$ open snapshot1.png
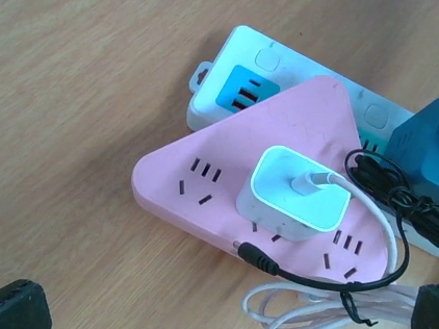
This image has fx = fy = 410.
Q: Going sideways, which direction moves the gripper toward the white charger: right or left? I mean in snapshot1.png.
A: right
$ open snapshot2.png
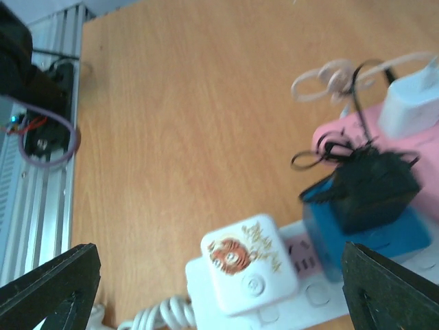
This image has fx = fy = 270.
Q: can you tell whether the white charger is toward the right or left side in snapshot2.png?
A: right
